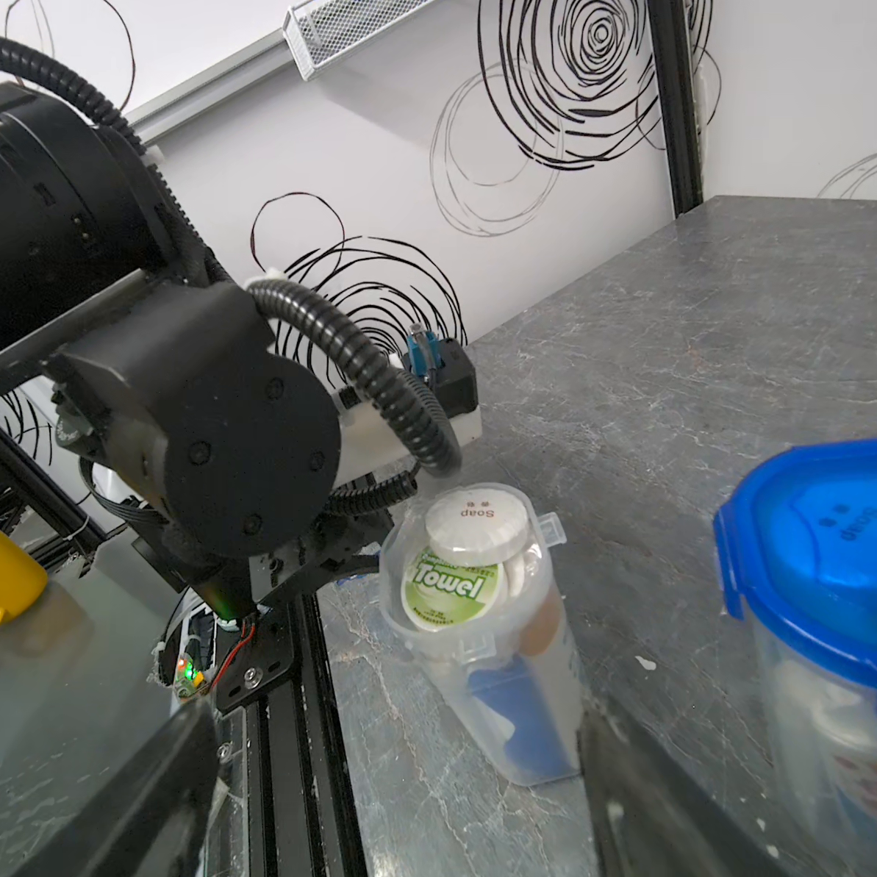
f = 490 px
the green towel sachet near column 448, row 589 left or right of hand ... right
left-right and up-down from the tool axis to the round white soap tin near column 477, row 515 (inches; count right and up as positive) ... [1.2, -1.4]
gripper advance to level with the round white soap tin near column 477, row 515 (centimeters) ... 11.5
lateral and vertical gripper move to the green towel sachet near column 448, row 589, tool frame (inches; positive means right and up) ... [0.7, -2.2]
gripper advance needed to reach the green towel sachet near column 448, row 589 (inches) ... 3.7
